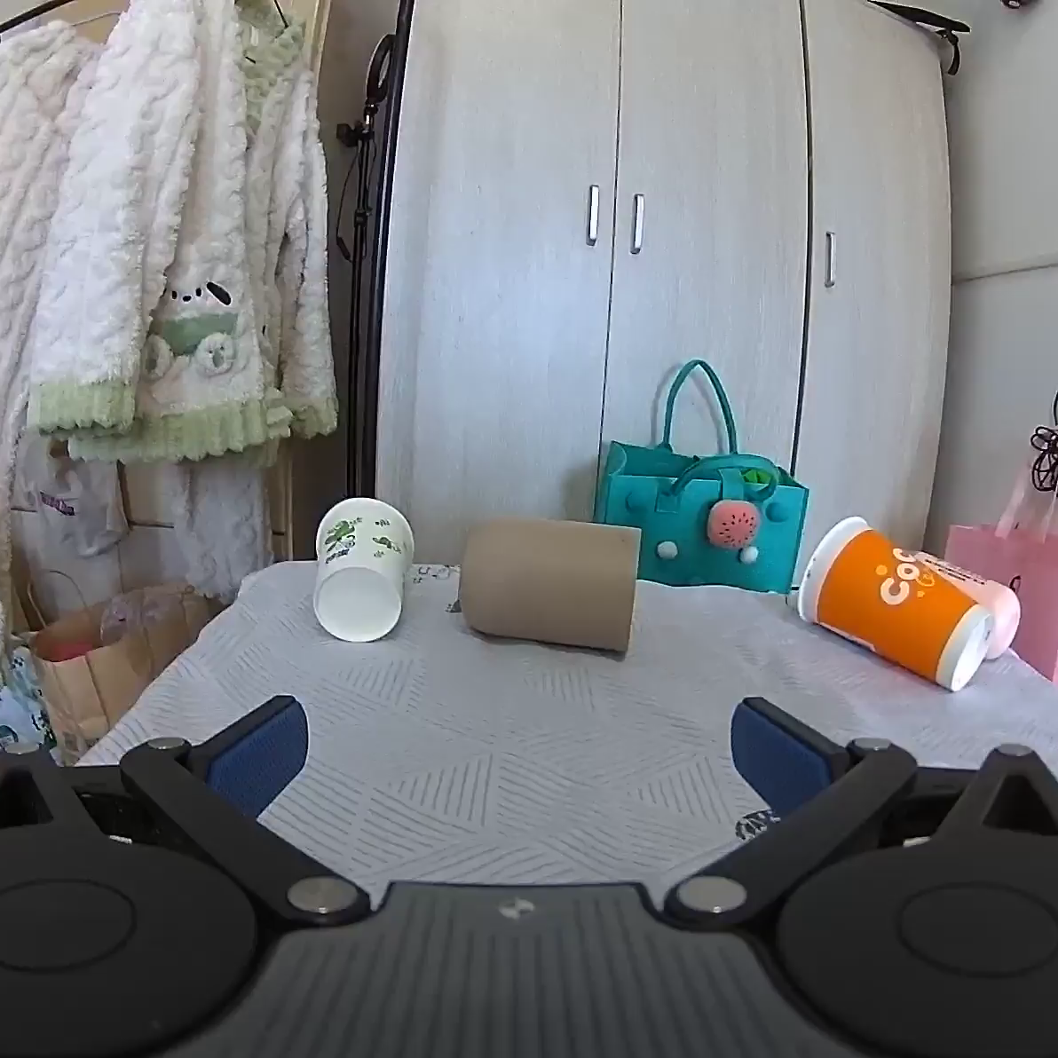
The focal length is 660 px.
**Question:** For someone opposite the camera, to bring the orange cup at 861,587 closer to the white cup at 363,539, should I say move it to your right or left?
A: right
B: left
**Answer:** A

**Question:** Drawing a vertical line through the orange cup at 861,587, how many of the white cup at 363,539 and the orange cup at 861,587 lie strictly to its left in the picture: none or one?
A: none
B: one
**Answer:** B

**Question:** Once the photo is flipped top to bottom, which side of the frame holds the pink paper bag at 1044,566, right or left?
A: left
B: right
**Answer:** B

